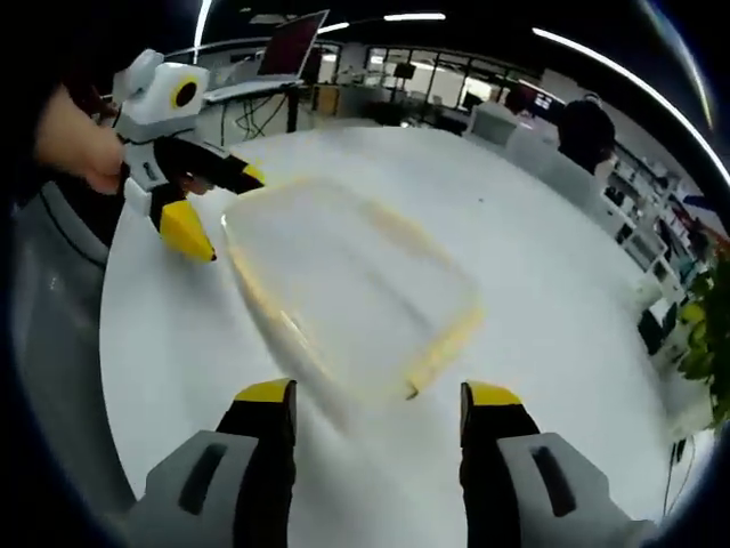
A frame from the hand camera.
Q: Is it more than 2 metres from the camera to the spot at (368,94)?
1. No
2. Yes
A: 2
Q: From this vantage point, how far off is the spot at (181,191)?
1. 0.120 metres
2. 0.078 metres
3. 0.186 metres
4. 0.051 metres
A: 1
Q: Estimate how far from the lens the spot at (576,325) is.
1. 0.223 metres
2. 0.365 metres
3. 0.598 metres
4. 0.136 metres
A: 1
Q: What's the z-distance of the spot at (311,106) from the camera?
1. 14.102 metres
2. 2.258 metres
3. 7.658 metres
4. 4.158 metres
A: 4
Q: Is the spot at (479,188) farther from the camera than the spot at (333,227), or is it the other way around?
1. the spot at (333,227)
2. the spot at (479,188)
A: 2
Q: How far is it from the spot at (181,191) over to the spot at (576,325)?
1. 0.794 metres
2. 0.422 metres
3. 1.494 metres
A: 2
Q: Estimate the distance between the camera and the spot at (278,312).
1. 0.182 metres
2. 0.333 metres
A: 1
